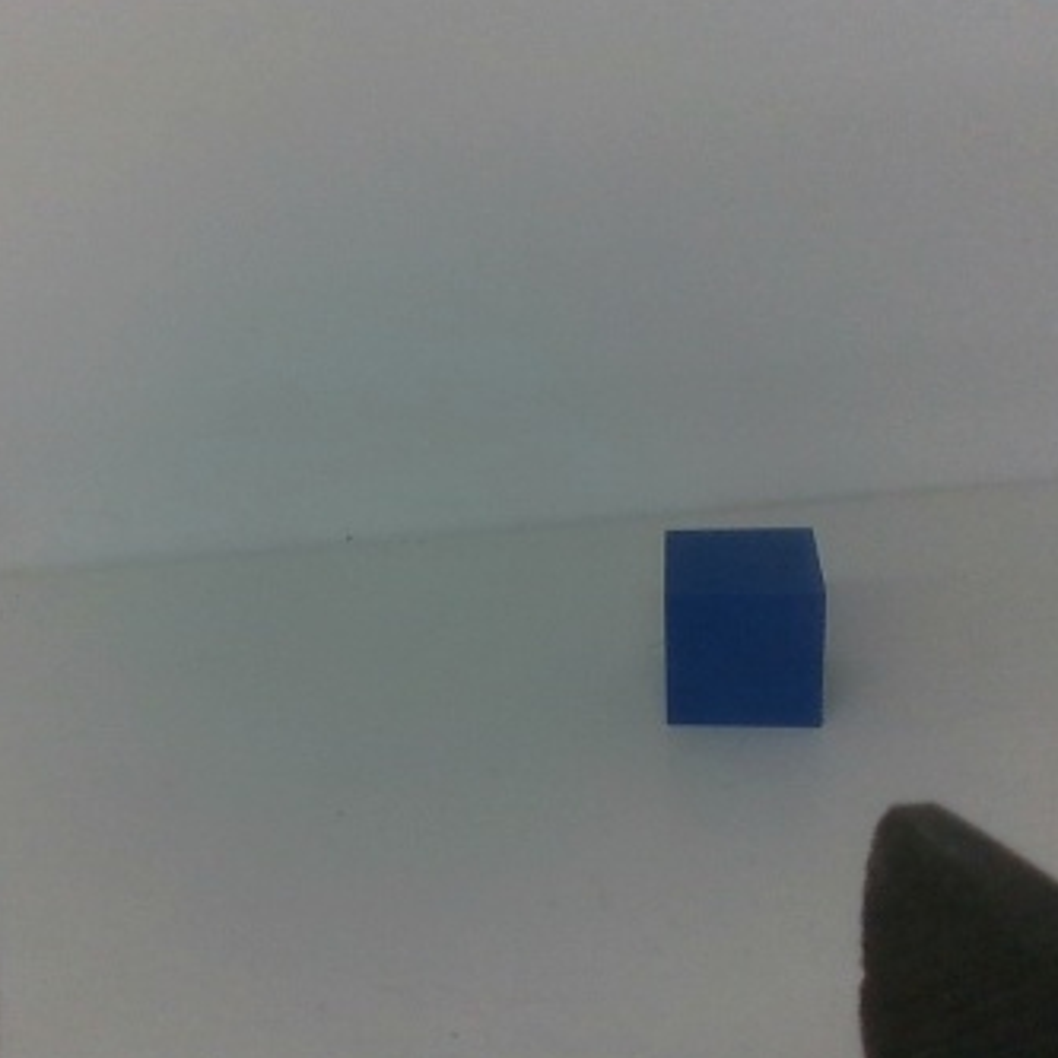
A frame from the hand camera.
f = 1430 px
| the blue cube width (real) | 5.0 centimeters. |
